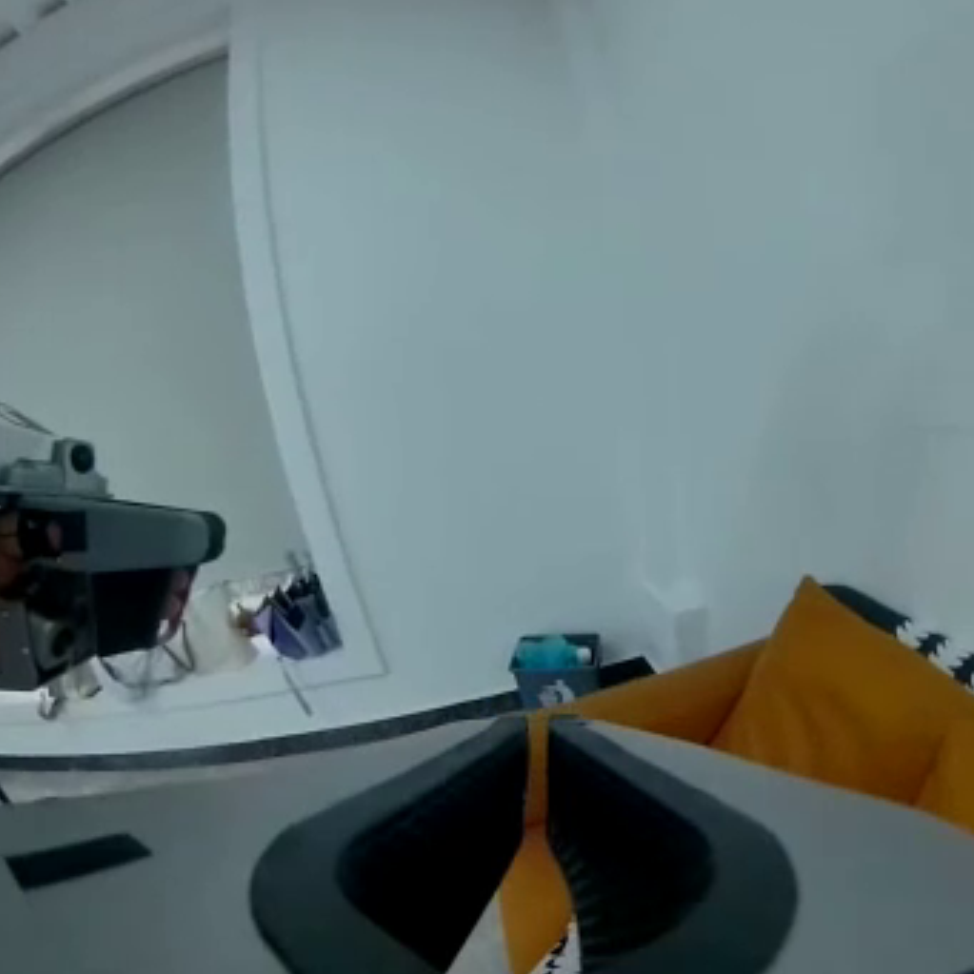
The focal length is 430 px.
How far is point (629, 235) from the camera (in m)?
1.13
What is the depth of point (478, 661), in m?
1.36
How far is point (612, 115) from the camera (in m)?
1.01
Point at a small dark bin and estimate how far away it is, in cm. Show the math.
Location: (541, 686)
Edge pixels: (512, 671), (598, 671)
Span in pixels = 598 − 512 = 86 px
Physical span ≈ 25.9 cm
Depth = focal length × physical span ÷ span in pixels = 430 × 25.9 ÷ 86 = 129.5 cm
